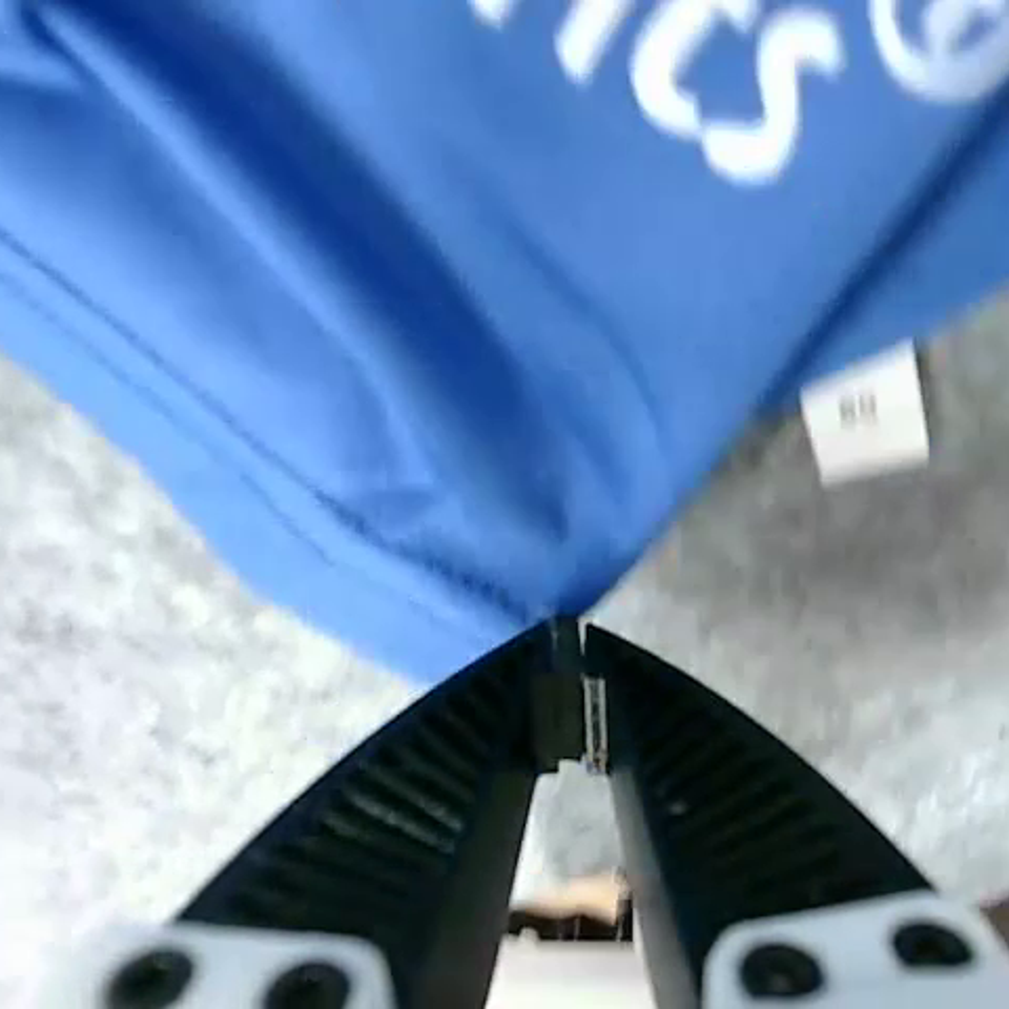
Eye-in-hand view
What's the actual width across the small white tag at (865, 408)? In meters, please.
0.017 m
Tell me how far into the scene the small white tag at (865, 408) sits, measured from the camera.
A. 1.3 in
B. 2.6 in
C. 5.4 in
C.
